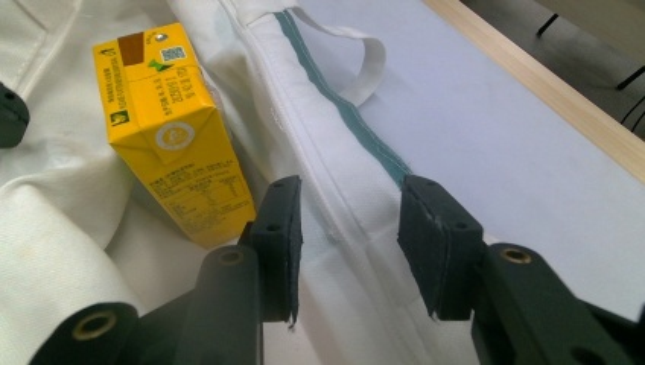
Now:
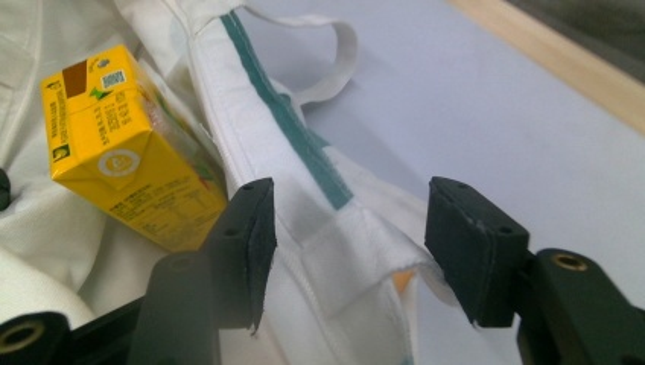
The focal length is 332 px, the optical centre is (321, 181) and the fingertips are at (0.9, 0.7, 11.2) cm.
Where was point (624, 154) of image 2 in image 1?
[616, 190]
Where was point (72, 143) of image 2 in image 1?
[131, 110]
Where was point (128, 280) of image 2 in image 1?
[143, 264]
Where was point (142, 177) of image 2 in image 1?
[189, 154]
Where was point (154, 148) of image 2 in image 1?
[210, 126]
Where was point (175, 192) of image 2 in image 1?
[213, 175]
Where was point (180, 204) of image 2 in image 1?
[213, 189]
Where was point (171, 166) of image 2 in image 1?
[219, 148]
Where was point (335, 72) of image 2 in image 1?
[359, 84]
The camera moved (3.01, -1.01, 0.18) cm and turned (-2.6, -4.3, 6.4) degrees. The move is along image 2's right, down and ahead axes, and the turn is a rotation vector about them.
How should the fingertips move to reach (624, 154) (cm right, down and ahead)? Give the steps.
Same point in image 1: (616, 190)
Lens distortion: small
Without the rotation = (616, 190) rotated by (2.6, 4.3, -6.4) degrees = (663, 138)
Shift in x = 663 - 624 = 39 px
Pixels from centre = 663 - 321 = 342 px
Depth = (focal length * move right - pixels from centre * move ahead) / shift = (332 * 3.01 - 342 * 0.18) / 39 = (999.32 - 61.56) / 39 = 937.76 / 39 = 24.0 cm
Right of the camera ≈ 22.1 cm
Down from the camera ≈ -2.0 cm
From the fingertips = (right, down, depth) - fingertips = (22.1, -2.0, 24.0) - (0.9, 0.7, 11.2) = (21.2, -2.7, 12.8) cm
Between the fingers? no
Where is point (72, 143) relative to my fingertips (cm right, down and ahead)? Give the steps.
Same point in image 1: (131, 110)
Lens distortion: small
Without the rotation = (131, 110) rotated by (2.6, 4.3, -6.4) degrees = (154, 117)
Shift in x = 154 - 72 = 82 px
Pixels from centre = 154 - 321 = -167 px
Depth = (focal length * move right - pixels from centre * move ahead) / shift = (332 * 3.01 - (-167) * 0.18) / 82 = (999.32 - (-30.06)) / 82 = 1029.38 / 82 = 12.6 cm
Right of the camera ≈ -9.6 cm
Down from the camera ≈ -1.5 cm
From the fingertips = (right, down, depth) - fingertips = (-9.6, -1.5, 12.6) - (0.9, 0.7, 11.2) = (-10.5, -2.2, 1.4) cm
Between the fingers? no
